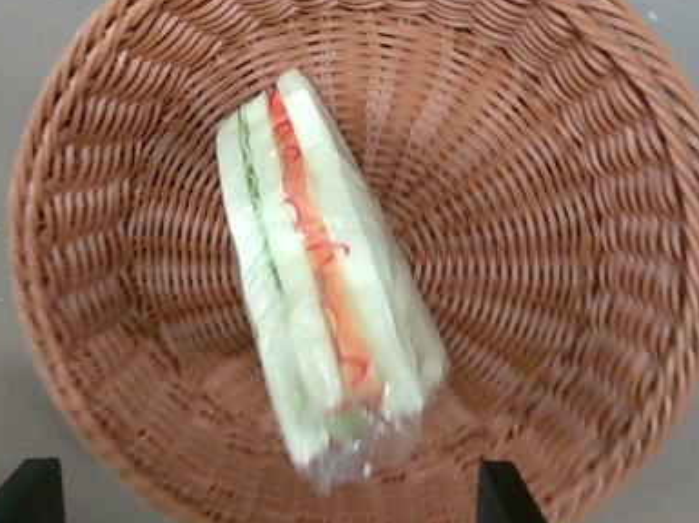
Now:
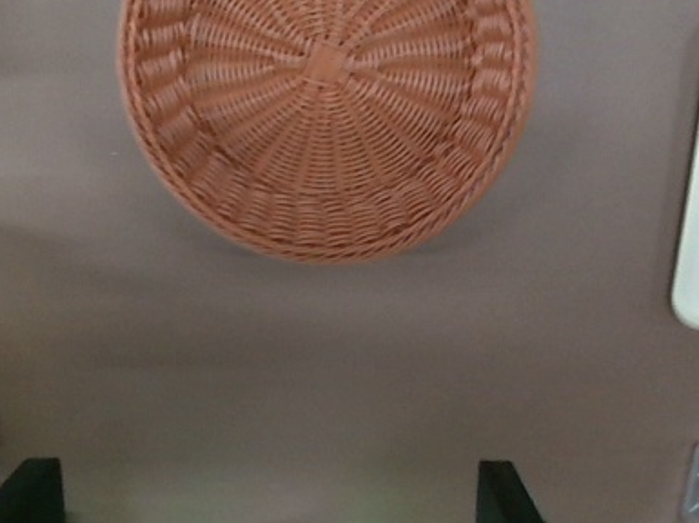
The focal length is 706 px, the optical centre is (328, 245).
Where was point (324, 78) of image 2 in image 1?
hidden
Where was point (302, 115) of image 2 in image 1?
hidden
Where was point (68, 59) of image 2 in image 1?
out of view
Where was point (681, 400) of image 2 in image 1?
out of view
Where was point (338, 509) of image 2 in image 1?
out of view
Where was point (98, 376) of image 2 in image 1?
out of view
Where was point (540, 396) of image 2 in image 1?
out of view
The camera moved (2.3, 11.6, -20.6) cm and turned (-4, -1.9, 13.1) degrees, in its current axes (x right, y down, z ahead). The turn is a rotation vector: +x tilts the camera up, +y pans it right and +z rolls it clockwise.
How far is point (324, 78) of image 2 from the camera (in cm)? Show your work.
In image 1: hidden, so can't triangulate
Depth ≈ 53.9 cm
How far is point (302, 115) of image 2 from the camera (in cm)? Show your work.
In image 1: hidden, so can't triangulate
Depth ≈ 55.0 cm
